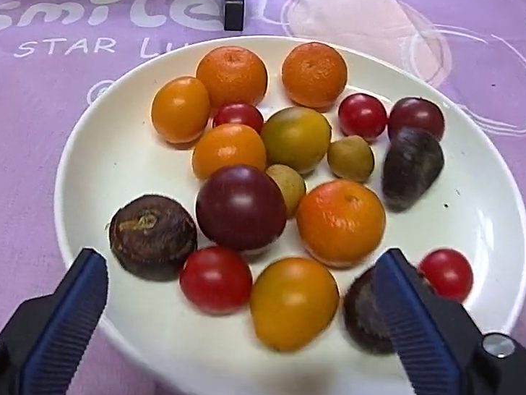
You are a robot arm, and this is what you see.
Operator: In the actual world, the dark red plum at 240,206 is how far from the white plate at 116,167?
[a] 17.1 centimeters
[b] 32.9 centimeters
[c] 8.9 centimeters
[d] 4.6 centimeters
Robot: [c]
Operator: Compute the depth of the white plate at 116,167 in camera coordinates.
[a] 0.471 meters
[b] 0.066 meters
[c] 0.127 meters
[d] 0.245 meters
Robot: [d]
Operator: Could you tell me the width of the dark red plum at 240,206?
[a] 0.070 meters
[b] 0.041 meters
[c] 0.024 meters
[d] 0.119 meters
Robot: [b]
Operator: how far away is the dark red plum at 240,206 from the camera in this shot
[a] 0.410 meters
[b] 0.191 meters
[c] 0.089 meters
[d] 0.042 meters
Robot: [b]
